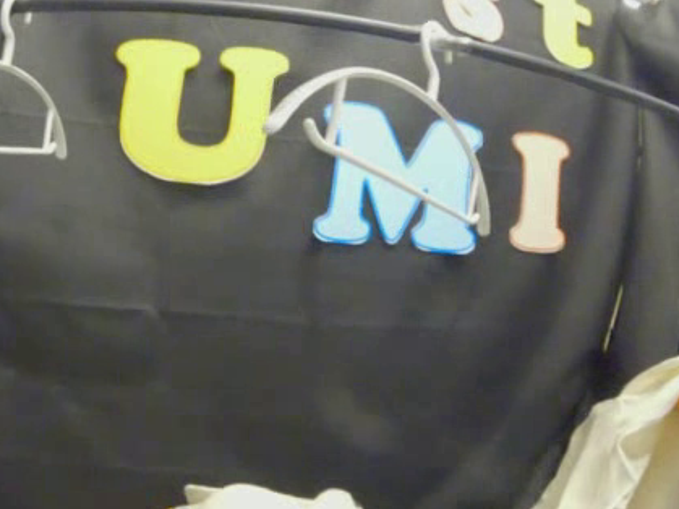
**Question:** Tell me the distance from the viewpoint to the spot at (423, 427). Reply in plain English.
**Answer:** From the viewpoint of this photo, the spot at (423, 427) is 45.8 inches away.

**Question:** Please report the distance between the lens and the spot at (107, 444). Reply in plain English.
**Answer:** Seen from the camera, the spot at (107, 444) lies at a depth of 35.0 inches.

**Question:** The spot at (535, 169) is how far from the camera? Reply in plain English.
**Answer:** Seen from the camera, the spot at (535, 169) lies at a depth of 44.1 inches.

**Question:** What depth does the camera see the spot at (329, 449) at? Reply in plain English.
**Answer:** The spot at (329, 449) appears at a camera distance of 42.1 inches.

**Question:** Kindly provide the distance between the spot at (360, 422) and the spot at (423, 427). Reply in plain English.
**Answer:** The real-world distance between the spot at (360, 422) and the spot at (423, 427) is approximately 7.2 inches.

